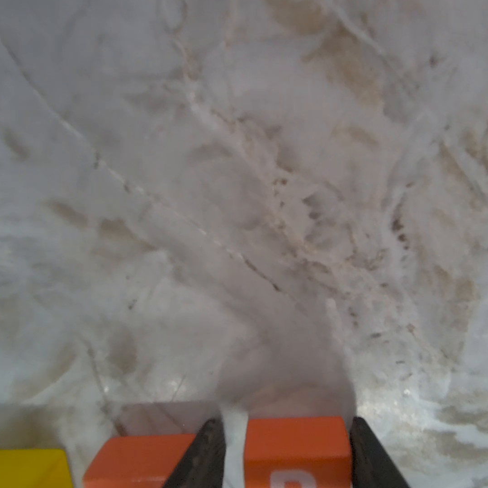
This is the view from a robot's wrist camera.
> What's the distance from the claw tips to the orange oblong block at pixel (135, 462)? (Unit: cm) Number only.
4.4
